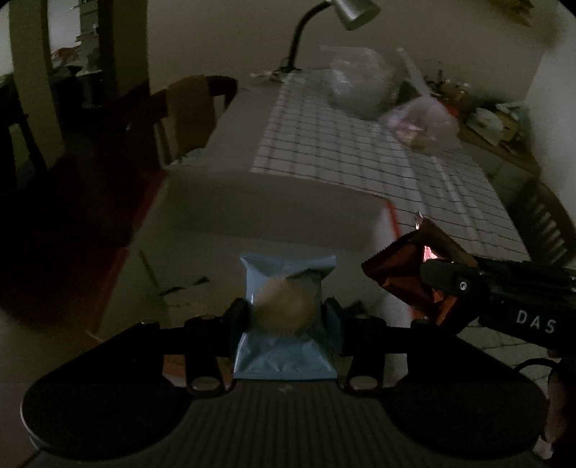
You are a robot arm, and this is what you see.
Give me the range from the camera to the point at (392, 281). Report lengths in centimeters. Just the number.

17.0

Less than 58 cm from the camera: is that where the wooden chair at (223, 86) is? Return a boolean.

False

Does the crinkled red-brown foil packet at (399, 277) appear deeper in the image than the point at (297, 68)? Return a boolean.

False

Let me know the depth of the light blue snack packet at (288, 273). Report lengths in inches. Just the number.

6.0

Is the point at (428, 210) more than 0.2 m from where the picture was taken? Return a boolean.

True

